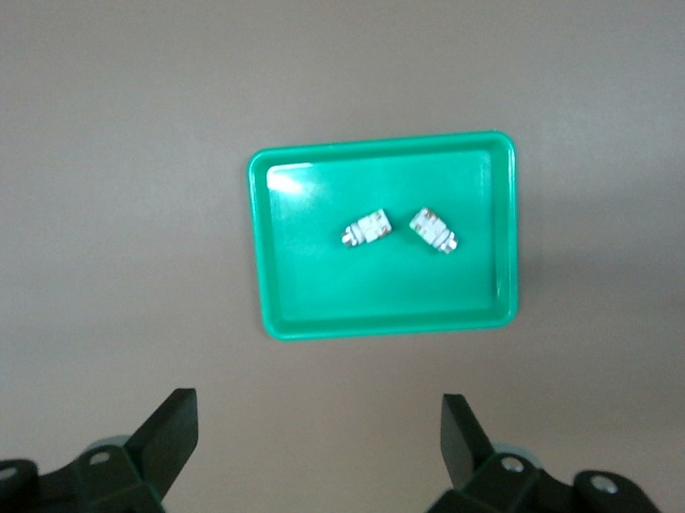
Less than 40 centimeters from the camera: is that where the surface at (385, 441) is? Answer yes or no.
No.
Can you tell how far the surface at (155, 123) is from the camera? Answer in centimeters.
~54.0 centimeters.
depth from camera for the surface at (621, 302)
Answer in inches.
~22.1 inches.
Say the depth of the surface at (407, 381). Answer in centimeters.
~58.6 centimeters.
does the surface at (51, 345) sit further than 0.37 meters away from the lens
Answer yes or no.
Yes.
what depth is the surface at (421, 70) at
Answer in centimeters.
~52.1 centimeters.
